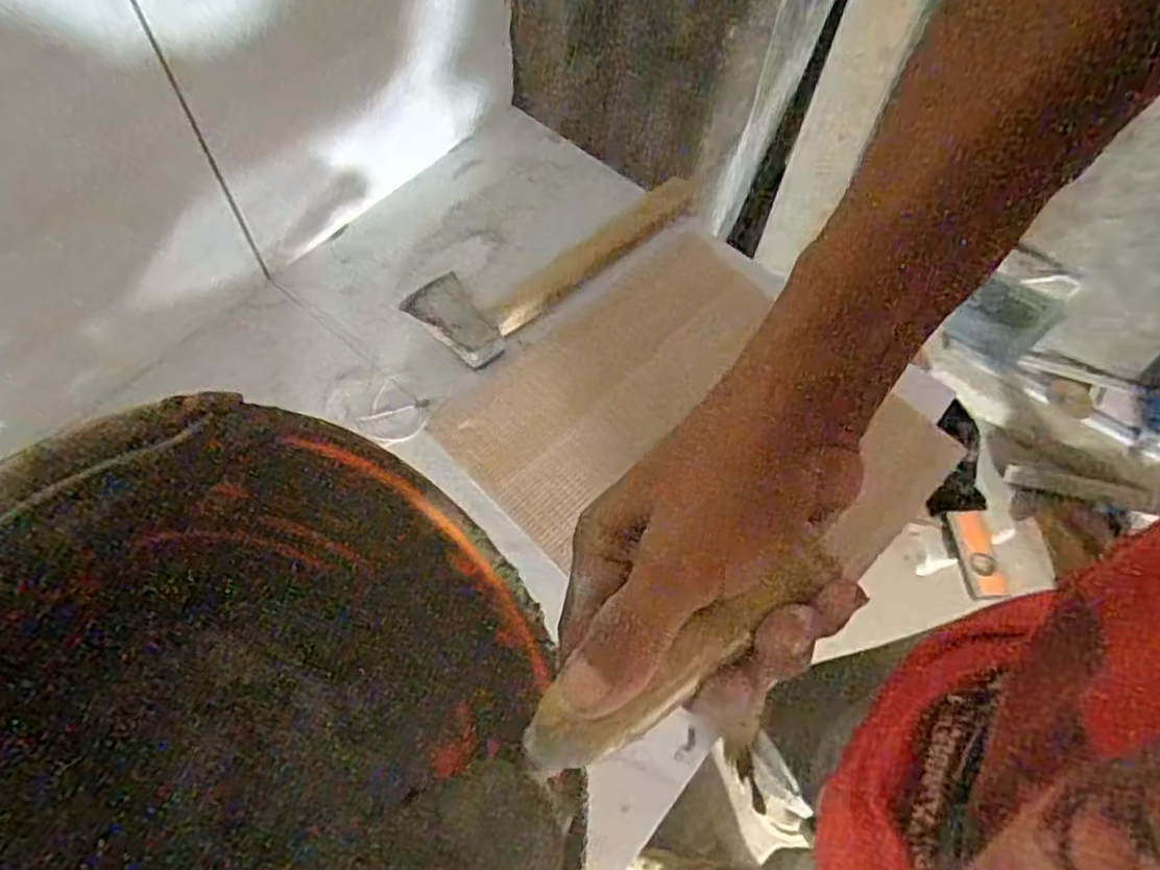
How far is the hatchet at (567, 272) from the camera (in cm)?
62.9
